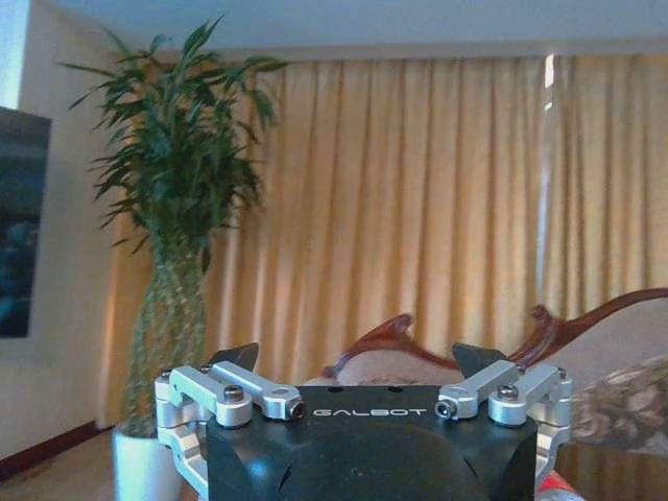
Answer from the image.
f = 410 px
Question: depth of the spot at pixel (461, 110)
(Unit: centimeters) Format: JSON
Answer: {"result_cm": 234}

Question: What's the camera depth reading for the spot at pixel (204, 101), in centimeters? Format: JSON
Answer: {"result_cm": 186}

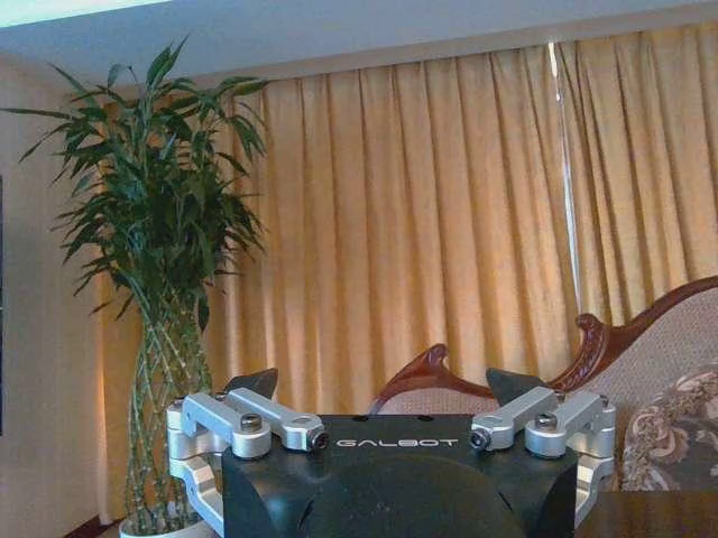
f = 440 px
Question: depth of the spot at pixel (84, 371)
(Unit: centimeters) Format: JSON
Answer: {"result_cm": 227}

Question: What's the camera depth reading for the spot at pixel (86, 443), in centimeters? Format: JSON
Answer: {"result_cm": 224}

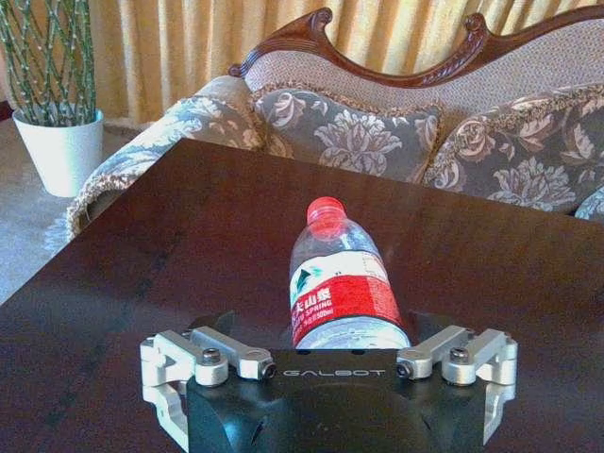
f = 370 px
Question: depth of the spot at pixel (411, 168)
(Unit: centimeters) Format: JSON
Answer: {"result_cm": 138}

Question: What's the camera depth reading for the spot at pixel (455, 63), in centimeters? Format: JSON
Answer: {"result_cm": 145}

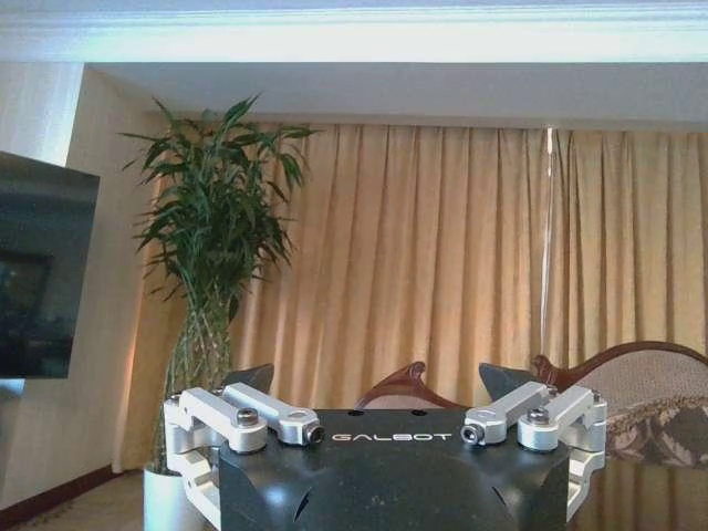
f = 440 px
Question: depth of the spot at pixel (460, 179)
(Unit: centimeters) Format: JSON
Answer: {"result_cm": 271}

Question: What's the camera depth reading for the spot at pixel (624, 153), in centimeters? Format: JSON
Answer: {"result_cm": 265}

